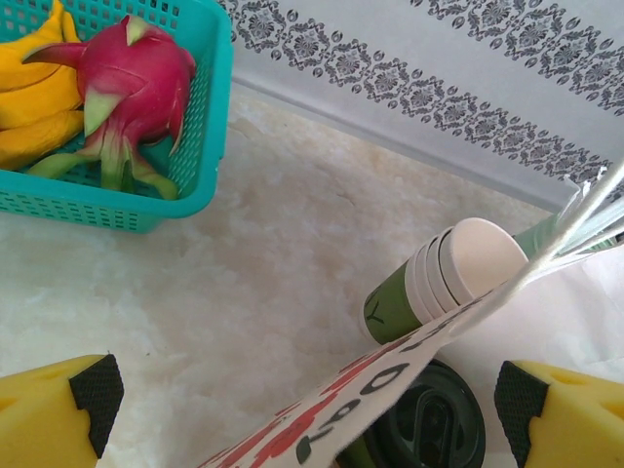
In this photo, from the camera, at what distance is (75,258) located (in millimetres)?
324

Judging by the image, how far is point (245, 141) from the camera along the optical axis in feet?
1.510

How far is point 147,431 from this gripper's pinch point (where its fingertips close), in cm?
25.6

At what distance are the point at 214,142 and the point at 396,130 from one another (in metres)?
0.367

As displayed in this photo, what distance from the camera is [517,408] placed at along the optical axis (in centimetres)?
8.7

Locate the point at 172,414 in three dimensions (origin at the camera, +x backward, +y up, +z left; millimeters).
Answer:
(-300, -140, 105)

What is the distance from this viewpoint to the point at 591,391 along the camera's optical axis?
2.90 inches

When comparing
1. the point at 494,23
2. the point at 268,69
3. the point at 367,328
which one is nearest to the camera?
the point at 367,328

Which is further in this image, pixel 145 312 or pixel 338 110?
pixel 338 110

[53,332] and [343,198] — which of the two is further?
[343,198]

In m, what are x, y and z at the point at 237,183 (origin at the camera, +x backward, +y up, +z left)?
(-0.428, 0.059, 0.076)

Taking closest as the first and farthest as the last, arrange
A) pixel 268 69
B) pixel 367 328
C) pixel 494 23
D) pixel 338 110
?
pixel 367 328, pixel 494 23, pixel 268 69, pixel 338 110

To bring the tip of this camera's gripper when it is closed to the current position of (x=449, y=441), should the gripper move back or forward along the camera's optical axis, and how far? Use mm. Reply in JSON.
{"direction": "forward", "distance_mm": 160}

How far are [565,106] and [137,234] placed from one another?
59.0cm

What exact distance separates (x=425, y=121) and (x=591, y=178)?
1.124 ft

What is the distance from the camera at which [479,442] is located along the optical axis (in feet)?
0.839

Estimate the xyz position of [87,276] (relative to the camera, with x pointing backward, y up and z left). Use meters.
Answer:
(-0.321, -0.033, 0.184)

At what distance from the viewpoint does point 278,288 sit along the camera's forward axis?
39.0 cm

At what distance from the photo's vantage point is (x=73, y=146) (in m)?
0.355

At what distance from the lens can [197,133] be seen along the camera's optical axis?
1.086 ft

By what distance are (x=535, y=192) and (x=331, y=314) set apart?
52.1cm

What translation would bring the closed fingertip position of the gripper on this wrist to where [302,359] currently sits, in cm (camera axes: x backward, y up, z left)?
(-27.2, -8.2, 0.3)

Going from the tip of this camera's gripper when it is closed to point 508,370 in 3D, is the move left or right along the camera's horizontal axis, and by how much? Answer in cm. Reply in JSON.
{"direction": "right", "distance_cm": 4.7}

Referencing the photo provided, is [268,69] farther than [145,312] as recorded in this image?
Yes

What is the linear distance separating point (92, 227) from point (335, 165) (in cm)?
29.7

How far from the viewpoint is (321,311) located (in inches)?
15.65

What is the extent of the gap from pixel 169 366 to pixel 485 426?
0.243 m
